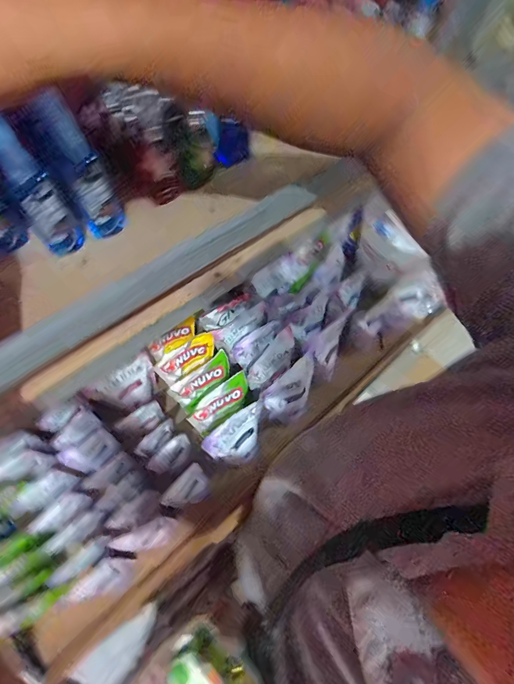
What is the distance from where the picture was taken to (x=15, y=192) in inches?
13.89

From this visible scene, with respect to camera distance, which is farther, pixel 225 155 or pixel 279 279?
pixel 279 279

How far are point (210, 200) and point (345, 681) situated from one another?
0.485m

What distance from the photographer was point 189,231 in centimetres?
47.3

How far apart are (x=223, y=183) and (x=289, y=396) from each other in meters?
0.414

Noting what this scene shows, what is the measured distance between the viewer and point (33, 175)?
13.86 inches

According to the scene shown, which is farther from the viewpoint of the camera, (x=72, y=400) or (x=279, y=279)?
(x=279, y=279)

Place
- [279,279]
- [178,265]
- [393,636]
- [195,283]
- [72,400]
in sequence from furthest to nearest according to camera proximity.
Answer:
1. [279,279]
2. [72,400]
3. [195,283]
4. [178,265]
5. [393,636]

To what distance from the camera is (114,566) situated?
1.776 ft

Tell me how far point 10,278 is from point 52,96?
0.211m

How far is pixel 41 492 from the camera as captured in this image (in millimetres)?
554

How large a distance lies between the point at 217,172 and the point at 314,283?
1.365 ft

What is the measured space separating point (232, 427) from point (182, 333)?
0.766ft

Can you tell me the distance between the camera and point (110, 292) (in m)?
0.327

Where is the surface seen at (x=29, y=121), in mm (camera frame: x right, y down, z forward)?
(-231, -224, 327)

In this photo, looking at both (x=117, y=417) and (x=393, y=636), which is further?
(x=117, y=417)

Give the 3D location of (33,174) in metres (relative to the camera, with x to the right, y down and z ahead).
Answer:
(-0.244, -0.183, 0.352)

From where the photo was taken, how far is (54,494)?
562 mm

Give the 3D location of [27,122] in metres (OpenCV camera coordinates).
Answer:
(-0.233, -0.223, 0.327)

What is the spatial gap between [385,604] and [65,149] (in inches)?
19.05

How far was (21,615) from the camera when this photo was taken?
0.488 m

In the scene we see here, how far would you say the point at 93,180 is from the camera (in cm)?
38.1

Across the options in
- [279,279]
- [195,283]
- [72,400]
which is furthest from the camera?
[279,279]
